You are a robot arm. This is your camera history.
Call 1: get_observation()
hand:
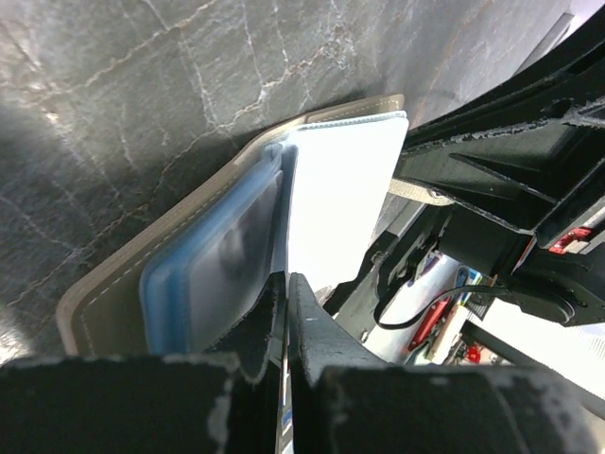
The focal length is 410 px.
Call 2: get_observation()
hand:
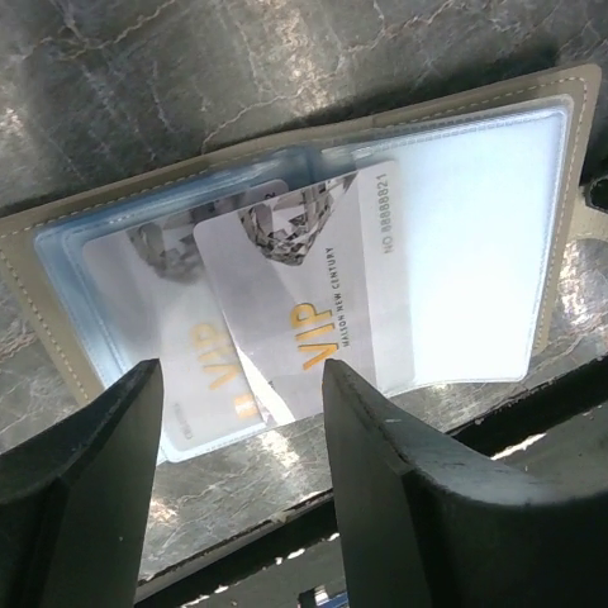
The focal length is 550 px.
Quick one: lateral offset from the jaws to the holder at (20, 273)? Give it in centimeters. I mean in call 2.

5.9 cm to the left

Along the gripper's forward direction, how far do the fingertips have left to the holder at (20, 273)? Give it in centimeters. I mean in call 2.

Approx. 2.0 cm

